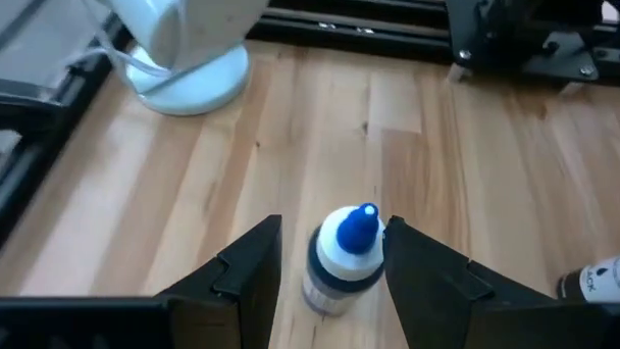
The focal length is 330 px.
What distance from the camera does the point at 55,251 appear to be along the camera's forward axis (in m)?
0.213

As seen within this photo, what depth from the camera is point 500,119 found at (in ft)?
0.946

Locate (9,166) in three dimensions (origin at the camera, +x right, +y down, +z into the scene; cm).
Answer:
(-20.9, -0.5, 22.6)

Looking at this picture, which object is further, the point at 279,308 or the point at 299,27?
the point at 299,27

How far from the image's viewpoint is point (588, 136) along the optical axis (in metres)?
0.284

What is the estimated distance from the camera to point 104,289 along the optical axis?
20.3cm

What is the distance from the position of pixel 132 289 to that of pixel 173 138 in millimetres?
116

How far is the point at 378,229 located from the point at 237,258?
6.3 centimetres

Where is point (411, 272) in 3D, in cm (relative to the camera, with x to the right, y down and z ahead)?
(2.5, 2.5, 8.3)

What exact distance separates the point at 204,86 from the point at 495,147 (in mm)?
247

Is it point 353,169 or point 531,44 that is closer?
point 353,169

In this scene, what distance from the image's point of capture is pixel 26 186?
0.225 m

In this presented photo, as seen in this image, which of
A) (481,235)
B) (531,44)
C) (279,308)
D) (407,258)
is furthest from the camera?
(531,44)

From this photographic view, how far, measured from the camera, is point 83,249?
0.703 ft

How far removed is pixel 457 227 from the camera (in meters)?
0.236

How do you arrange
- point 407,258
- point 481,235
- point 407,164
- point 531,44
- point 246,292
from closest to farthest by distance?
point 246,292 → point 407,258 → point 481,235 → point 407,164 → point 531,44

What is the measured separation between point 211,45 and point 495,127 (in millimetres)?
239

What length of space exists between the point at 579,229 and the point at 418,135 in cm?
13.4

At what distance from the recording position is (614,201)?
0.252 m

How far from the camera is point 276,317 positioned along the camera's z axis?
200 mm

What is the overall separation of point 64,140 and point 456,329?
29.3cm

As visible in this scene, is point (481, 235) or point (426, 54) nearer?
point (481, 235)

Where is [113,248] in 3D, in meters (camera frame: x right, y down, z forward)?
(-0.130, 0.049, 0.216)
